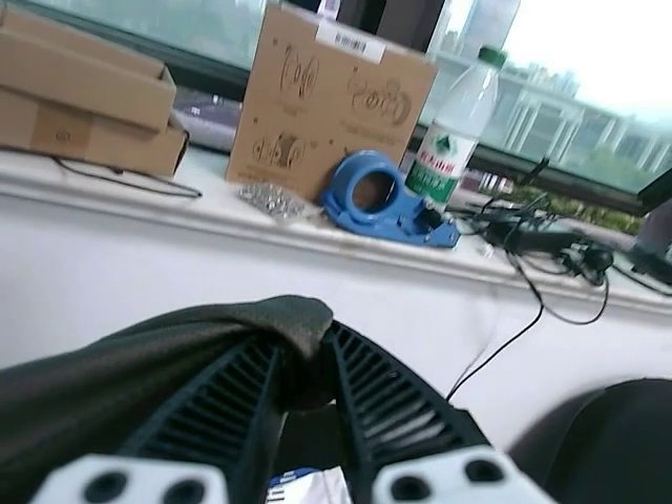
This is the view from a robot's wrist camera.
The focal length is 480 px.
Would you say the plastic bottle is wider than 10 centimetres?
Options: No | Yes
No

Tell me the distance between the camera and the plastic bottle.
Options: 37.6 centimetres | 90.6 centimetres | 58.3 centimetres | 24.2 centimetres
58.3 centimetres

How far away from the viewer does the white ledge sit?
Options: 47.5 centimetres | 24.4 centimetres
47.5 centimetres

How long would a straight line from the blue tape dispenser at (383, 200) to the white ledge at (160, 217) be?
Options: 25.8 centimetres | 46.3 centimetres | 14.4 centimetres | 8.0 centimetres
25.8 centimetres

